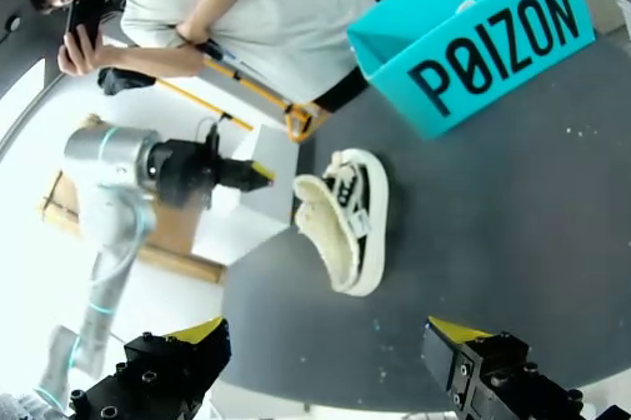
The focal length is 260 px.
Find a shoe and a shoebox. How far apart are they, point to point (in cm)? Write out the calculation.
Shoe: at (347, 223), depth ~ 36.6 cm
Shoebox: at (490, 34), depth ~ 22.1 cm
Difference in the image plane ~ 30.5 cm
Depth difference = 36.6 - 22.1 = 14.5 cm
Straight-line distance = sqrt(difference in the image plane**2 + depth difference**2) = sqrt(30.5**2 + 14.5**2) = 33.8 cm
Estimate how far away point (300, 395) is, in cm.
40.5
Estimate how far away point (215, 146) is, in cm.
33.4
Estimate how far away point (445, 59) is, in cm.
26.7
